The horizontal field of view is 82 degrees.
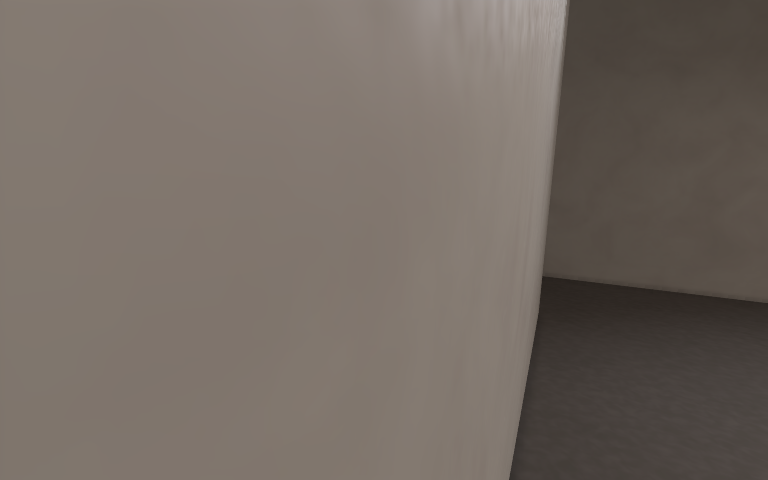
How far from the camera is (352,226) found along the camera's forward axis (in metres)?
0.131

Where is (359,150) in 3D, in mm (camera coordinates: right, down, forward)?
(-7, -26, 130)

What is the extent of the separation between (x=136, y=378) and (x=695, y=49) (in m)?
3.999

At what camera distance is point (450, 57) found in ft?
0.704

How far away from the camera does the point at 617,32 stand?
325.1cm

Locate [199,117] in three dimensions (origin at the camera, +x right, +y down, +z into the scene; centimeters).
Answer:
(-3.0, -2.0, 7.2)

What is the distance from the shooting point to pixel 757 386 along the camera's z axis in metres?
1.835

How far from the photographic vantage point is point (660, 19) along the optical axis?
10.313 feet

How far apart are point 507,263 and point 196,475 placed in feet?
1.764

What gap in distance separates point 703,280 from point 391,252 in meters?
3.907

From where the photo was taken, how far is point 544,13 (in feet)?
2.488

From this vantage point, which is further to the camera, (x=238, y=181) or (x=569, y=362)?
(x=569, y=362)

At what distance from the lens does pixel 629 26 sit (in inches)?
126.72

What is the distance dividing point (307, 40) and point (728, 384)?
2.368 m

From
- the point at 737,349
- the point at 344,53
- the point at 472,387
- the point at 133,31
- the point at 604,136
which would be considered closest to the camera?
the point at 133,31

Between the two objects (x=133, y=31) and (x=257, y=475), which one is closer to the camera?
(x=133, y=31)

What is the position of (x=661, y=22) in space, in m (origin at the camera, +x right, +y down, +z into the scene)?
(1.988, -1.559, 3.143)

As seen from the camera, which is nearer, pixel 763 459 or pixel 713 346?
pixel 763 459

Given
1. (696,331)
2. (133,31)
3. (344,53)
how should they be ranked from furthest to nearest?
(696,331) > (344,53) > (133,31)

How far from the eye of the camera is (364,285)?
14.3 cm

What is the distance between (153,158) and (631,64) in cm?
390.5

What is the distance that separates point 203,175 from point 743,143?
3.975 m

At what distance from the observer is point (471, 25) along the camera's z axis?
9.84 inches
